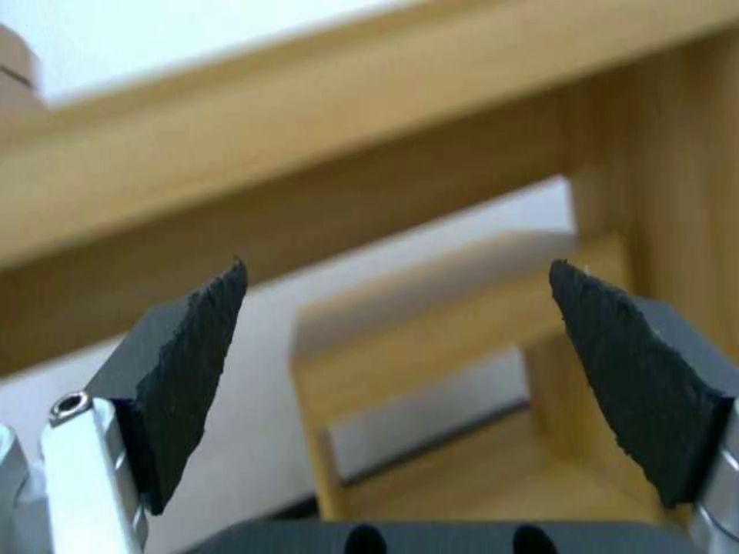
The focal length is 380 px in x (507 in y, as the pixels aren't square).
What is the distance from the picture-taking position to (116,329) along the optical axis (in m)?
0.674

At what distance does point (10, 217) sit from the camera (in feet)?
1.128

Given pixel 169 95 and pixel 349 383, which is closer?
pixel 169 95

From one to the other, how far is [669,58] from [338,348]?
573 mm

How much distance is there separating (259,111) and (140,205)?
0.135m

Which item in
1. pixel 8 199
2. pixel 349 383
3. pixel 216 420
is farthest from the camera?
pixel 216 420

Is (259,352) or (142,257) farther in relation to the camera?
(259,352)

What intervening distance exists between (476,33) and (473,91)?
0.146 ft

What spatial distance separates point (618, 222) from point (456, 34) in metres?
0.487

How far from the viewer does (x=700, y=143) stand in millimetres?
515

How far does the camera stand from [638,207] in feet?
2.083

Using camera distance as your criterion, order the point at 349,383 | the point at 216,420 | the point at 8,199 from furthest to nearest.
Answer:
the point at 216,420
the point at 349,383
the point at 8,199

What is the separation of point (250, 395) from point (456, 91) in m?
0.847

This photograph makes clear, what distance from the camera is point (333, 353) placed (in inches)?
21.95

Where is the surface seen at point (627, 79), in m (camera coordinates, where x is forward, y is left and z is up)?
(0.601, -0.418, 0.234)

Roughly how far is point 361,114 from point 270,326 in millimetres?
714

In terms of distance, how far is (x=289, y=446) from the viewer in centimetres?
105.1

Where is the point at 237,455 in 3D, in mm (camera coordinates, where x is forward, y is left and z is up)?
(1027, 369, -382)

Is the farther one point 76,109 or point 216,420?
point 216,420

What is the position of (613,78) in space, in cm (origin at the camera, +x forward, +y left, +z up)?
(62.8, -41.2, 24.7)

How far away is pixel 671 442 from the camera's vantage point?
77 millimetres

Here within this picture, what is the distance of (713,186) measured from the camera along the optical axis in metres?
0.512

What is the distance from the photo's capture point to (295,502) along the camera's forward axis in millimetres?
1056
